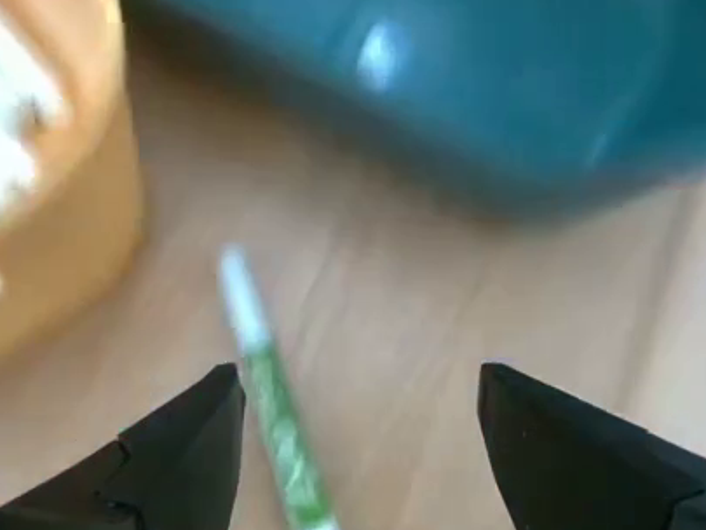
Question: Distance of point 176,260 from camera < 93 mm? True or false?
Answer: False.

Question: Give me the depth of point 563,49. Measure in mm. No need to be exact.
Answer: 207 mm.

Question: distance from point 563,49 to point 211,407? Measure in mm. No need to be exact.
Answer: It's about 183 mm.

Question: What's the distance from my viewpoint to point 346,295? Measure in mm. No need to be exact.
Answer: The camera is 177 mm from point 346,295.

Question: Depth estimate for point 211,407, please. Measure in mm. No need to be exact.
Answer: 83 mm or so.

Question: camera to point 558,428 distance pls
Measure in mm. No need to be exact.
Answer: 80 mm from the camera.

